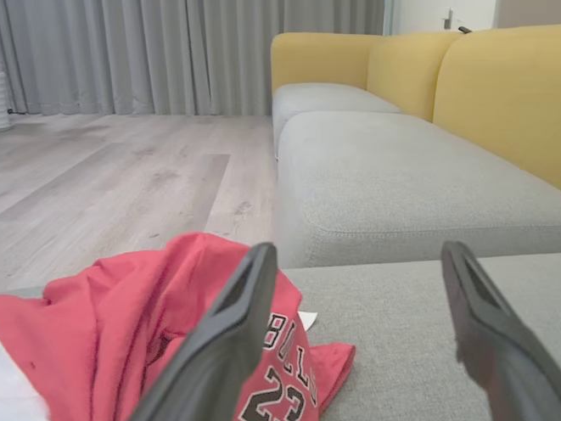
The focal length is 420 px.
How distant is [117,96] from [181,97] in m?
0.478

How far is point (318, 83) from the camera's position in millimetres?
2623

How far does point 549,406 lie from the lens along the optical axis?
5.5cm

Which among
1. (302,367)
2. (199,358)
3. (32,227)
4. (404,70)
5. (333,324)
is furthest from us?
(404,70)

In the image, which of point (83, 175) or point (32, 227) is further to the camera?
point (83, 175)

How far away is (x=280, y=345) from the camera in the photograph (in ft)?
0.713

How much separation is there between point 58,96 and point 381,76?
258.1cm

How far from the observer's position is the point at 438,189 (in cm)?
69.4

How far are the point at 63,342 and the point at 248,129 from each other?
286.8 cm

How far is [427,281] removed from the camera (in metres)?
0.394

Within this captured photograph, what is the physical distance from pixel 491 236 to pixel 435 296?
0.319 meters

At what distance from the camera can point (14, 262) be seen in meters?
1.268

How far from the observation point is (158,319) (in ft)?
0.742

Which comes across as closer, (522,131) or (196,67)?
(522,131)

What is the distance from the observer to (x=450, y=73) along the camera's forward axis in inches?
55.75

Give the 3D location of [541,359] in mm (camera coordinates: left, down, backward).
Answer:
(-44, 26, -63)

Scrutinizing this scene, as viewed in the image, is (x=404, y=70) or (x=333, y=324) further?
(x=404, y=70)

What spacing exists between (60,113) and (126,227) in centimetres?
256.3

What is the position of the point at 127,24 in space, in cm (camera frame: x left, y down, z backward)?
(112.3, -139.5, -335.9)

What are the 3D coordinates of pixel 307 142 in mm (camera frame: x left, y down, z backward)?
(-73, -178, -1092)

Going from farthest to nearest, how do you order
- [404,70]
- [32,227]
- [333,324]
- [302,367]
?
[404,70]
[32,227]
[333,324]
[302,367]

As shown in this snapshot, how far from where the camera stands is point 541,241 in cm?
60.8

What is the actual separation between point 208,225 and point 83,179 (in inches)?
31.64
